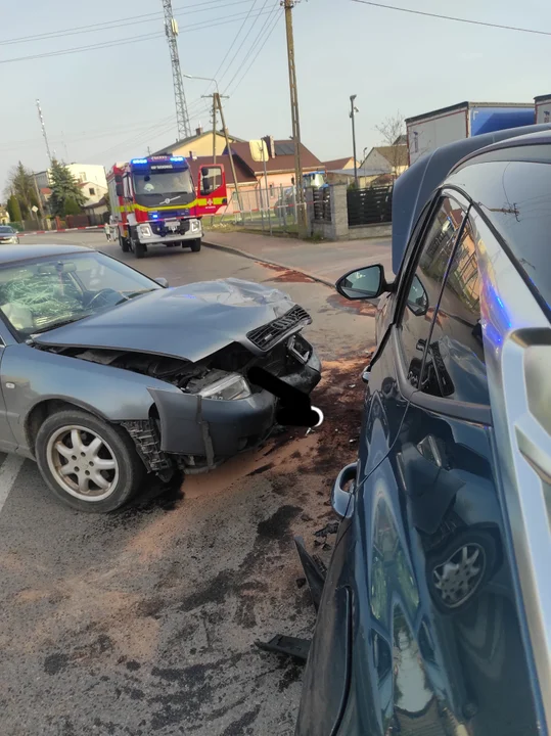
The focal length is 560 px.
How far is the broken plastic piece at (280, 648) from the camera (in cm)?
229.5
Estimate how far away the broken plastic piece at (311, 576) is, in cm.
234.6
